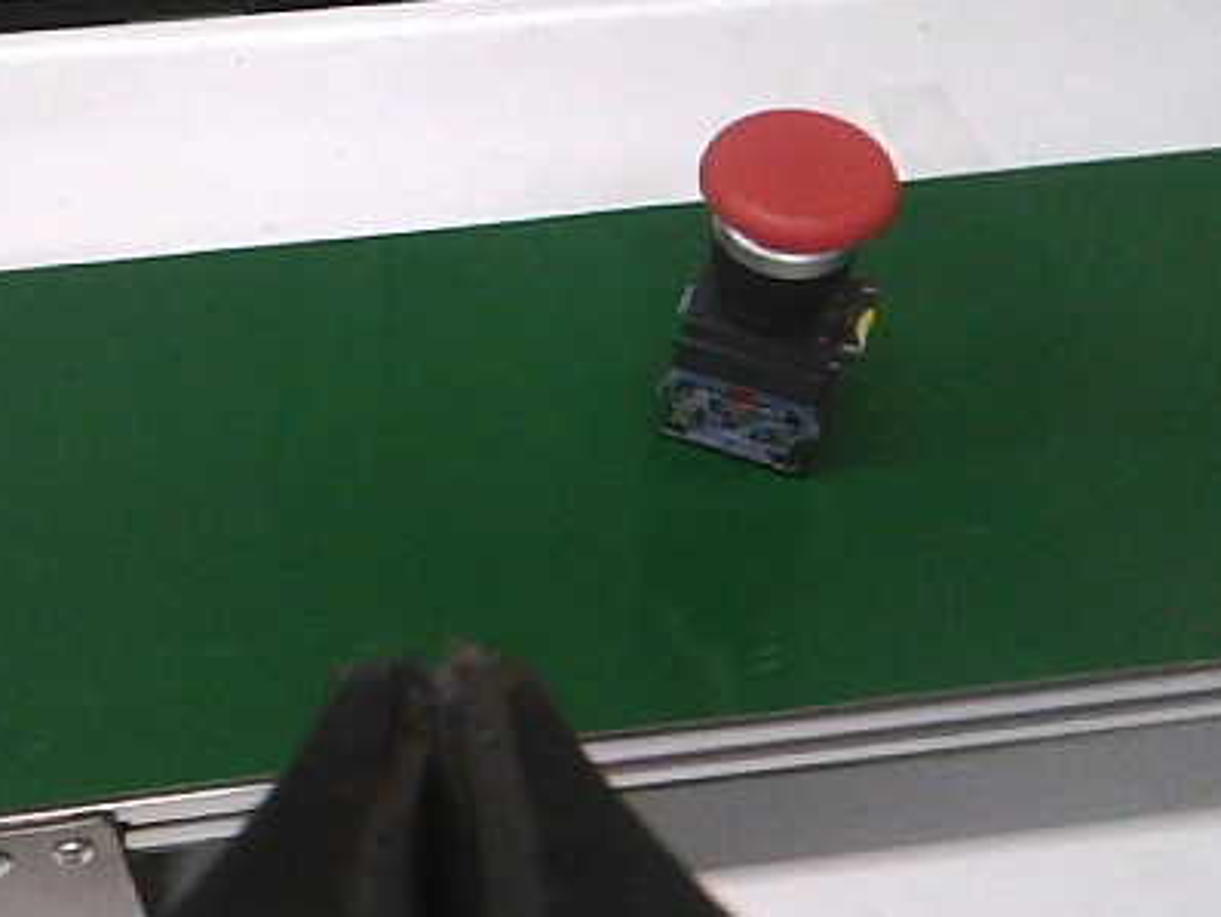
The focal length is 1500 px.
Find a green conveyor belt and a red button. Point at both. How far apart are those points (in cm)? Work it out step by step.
Green conveyor belt: at (35, 538), depth ≈ 32.9 cm
Red button: at (799, 179), depth ≈ 29.0 cm
Difference across the image ≈ 17.3 cm
Depth difference = 32.9 - 29.0 = 3.9 cm
Total distance = √(difference across the image² + depth difference²) = √(17.3² + 3.9²) = 17.7 cm
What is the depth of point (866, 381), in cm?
35.3
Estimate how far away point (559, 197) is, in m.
0.498
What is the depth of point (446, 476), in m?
0.338
